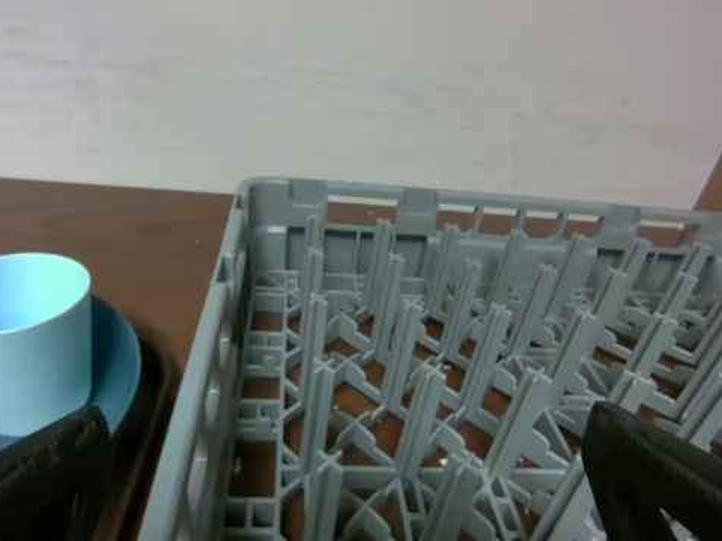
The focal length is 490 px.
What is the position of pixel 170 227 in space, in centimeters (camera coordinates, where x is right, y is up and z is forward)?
(-20.1, 4.5, 50.4)

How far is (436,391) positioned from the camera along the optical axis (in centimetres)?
23.7

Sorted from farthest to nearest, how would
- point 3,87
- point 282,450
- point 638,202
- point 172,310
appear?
point 638,202
point 3,87
point 172,310
point 282,450

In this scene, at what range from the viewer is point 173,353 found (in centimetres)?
34.3

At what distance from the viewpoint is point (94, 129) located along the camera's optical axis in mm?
540

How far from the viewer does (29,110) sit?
0.520 meters

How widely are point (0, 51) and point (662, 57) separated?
2.415ft

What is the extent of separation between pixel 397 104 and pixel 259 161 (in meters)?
0.177

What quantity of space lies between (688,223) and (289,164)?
1.364 ft

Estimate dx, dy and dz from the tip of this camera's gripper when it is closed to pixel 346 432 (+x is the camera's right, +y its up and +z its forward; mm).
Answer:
(-3, -59, 189)

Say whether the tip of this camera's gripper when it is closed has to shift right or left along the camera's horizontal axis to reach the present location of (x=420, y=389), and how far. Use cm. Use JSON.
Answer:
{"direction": "right", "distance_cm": 3.4}

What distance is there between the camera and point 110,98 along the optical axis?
525 millimetres

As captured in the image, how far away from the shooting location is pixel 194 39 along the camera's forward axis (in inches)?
19.98

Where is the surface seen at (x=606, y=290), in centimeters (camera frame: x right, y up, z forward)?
(19.2, -1.6, 39.1)

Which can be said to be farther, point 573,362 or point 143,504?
point 573,362

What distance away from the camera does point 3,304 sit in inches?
10.50

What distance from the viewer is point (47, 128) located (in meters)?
0.532

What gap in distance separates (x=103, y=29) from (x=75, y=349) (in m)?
0.394

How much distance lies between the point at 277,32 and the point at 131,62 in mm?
161

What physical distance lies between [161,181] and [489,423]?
1.529 ft

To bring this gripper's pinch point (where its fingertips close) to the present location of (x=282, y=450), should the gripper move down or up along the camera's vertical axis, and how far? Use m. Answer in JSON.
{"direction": "down", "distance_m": 0.067}

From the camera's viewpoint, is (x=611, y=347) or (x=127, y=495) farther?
(x=611, y=347)

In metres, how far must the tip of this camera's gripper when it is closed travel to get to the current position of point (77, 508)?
0.047

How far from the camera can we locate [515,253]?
1.392 ft

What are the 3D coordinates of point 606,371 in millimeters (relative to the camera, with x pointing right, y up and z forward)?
(184, -76, 374)

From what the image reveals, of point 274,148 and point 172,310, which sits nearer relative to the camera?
point 172,310

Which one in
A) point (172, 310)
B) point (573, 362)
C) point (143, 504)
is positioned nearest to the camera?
point (143, 504)
